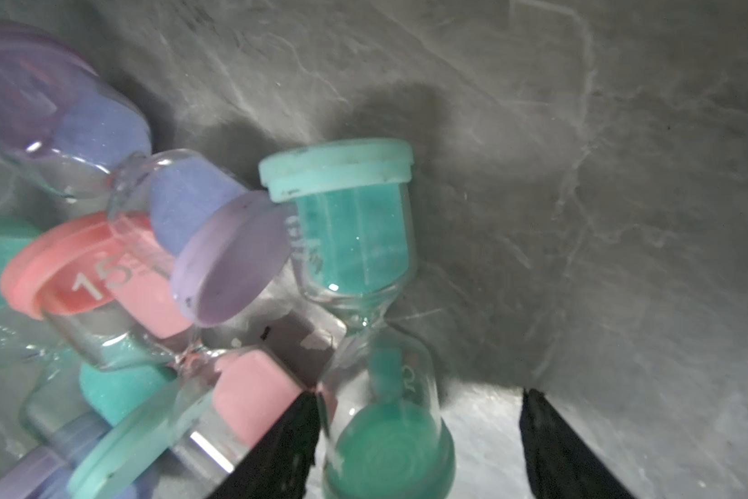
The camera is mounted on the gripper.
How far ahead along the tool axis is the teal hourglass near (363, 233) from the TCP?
1.9 cm
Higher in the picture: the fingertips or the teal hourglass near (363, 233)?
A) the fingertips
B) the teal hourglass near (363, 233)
B
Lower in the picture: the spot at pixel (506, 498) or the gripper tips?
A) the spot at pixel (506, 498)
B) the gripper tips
A
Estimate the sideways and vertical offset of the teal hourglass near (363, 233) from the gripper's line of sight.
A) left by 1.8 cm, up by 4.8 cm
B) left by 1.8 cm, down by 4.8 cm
A
